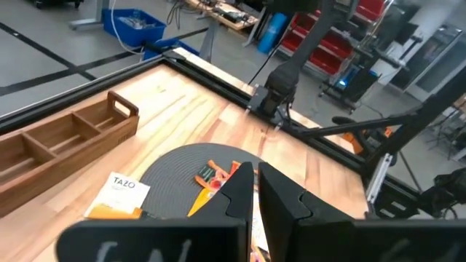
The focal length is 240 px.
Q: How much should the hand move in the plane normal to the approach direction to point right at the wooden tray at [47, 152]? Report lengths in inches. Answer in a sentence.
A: The sideways and vertical offset from the gripper's axis to the wooden tray at [47, 152] is 10.7 inches left and 3.2 inches down.
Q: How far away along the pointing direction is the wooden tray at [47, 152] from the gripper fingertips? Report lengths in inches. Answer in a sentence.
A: Moving straight along its axis, the tool tip reaches the level of the wooden tray at [47, 152] after 7.9 inches.
